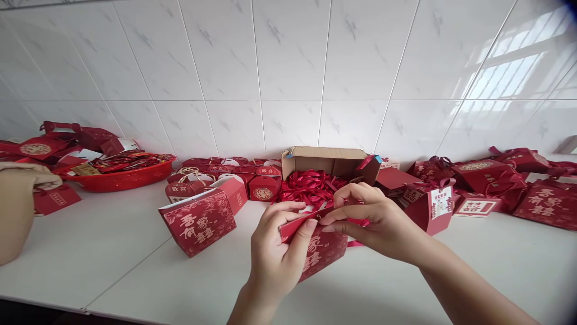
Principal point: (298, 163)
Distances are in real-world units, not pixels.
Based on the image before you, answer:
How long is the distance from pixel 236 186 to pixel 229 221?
0.406ft

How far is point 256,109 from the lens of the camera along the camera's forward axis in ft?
2.008

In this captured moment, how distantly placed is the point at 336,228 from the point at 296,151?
0.437 m

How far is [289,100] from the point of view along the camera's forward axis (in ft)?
1.905

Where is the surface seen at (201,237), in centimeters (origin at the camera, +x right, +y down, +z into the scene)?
(-20.9, 21.4, 30.9)

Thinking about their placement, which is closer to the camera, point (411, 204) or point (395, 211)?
point (395, 211)

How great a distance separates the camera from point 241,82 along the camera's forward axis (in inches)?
22.32

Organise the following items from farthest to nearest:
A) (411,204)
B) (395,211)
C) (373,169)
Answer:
1. (373,169)
2. (411,204)
3. (395,211)

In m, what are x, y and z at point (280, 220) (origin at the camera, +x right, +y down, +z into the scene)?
(-0.020, 0.087, 0.163)

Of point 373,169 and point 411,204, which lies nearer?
point 411,204

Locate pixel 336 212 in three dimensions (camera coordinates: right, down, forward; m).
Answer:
(0.045, 0.078, 0.167)

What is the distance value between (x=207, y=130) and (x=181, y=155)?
0.274 metres

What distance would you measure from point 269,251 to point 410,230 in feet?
0.460

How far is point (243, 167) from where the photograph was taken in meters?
0.584

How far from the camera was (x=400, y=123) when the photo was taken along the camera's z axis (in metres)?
0.582

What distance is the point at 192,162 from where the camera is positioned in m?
0.689

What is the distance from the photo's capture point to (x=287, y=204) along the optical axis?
0.192 metres

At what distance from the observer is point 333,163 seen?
0.697 meters

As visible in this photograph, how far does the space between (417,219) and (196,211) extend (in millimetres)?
520

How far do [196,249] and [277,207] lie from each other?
28.2 centimetres

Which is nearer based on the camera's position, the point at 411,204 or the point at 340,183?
the point at 411,204

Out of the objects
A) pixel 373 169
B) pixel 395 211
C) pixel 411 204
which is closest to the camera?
pixel 395 211

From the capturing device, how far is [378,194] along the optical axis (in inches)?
6.69
